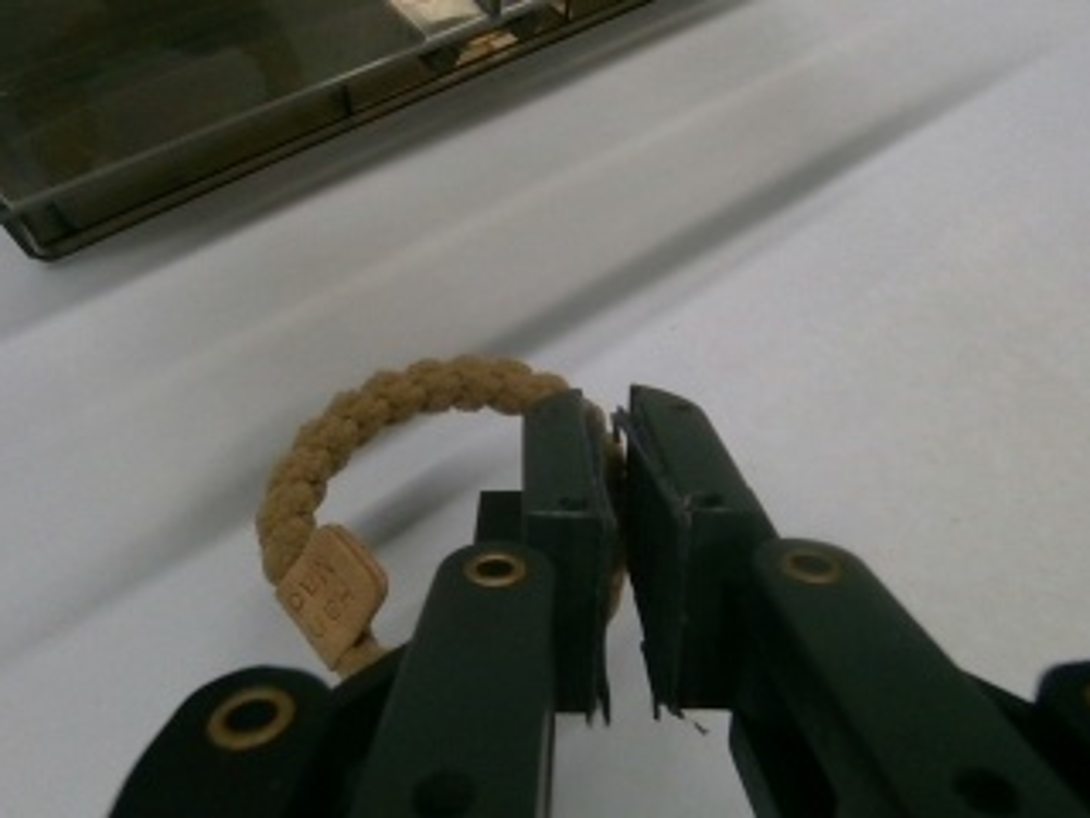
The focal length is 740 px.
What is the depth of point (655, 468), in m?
0.088
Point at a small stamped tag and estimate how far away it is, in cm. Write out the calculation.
Position in the image: (332, 594)
Edges: (300, 555), (371, 634)
Size in the image = √((371 - 300)² + (634 - 555)²) = 106 px
True size ≈ 1.3 cm
Distance = focal length × true size / size in the image = 740 × 1.3 / 106 = 9.1 cm
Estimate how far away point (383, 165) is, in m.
0.191
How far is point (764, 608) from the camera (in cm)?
6.8
